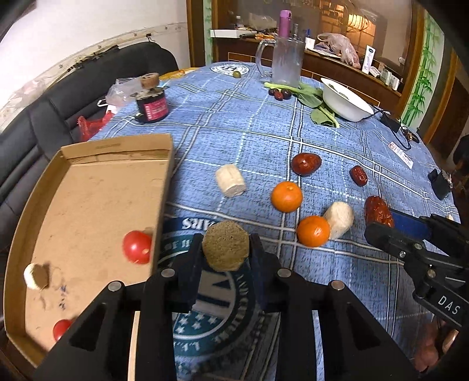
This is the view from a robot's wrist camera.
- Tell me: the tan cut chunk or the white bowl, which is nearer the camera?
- The tan cut chunk
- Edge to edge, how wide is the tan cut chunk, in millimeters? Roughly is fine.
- 28 mm
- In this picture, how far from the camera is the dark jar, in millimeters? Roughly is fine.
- 275 mm
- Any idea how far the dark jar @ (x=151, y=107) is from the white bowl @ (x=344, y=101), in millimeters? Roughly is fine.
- 381 mm
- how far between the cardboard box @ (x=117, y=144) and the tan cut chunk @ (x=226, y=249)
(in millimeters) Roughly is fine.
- 205 mm
